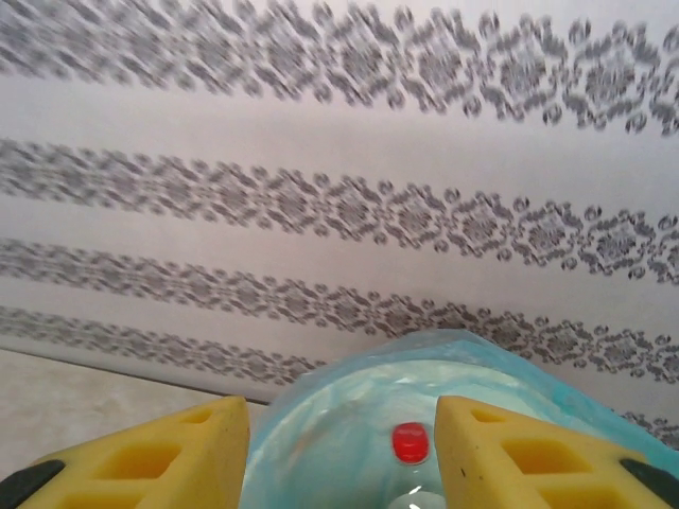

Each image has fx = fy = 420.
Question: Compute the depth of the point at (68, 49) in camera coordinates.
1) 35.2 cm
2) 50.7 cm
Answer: 1

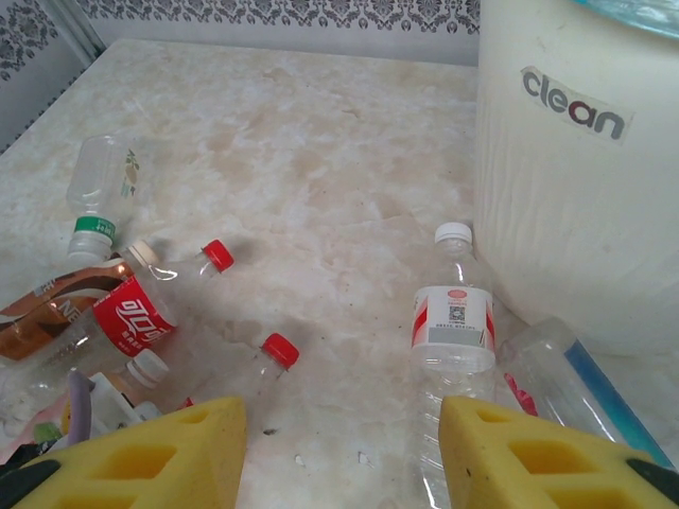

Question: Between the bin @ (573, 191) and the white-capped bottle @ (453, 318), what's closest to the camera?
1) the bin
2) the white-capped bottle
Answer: 1

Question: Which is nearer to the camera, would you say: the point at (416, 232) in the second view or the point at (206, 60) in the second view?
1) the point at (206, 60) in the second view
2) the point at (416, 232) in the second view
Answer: 2

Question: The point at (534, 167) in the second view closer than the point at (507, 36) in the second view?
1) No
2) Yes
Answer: 1

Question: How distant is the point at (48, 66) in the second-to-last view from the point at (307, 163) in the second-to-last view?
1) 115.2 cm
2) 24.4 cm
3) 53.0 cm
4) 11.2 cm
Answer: 2

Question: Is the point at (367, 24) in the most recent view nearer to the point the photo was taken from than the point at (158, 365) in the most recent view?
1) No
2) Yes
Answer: 1

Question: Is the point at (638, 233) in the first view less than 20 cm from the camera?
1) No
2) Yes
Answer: 1

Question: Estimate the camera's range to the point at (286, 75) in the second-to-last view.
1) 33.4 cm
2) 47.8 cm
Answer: 1

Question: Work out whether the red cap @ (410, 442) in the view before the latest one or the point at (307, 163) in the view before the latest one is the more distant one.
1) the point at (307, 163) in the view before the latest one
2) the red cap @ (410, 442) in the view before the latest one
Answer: 1

